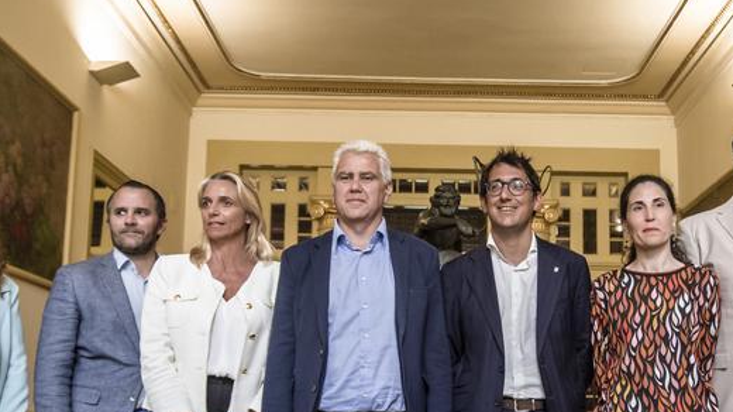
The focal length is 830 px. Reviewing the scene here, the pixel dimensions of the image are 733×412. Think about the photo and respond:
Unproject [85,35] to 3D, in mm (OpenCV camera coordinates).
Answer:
(-2319, -1381, 7402)

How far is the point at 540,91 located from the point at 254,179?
3.61m

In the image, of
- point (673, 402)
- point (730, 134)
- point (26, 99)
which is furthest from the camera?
point (730, 134)

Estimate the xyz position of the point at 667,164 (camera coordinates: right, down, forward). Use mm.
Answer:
(3672, -501, 9946)

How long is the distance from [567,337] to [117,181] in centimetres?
652

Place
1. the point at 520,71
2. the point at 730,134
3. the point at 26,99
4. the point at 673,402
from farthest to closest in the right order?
the point at 520,71, the point at 730,134, the point at 26,99, the point at 673,402

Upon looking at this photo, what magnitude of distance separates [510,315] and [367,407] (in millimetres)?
513

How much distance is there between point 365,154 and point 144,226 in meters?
0.80

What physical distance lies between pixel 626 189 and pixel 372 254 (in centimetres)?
80

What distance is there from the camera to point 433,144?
1008 centimetres

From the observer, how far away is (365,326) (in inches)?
94.3

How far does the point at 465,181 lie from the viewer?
402 inches

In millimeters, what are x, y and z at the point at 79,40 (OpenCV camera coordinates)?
(-2335, -1328, 7306)

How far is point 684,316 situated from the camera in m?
2.27

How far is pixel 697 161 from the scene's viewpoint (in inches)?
360

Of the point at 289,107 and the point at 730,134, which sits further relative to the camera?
the point at 289,107

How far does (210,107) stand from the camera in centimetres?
1054

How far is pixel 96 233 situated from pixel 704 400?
6298 mm

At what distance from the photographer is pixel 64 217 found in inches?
269

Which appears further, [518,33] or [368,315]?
[518,33]

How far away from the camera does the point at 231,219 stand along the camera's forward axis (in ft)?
8.58

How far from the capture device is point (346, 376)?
7.73 ft
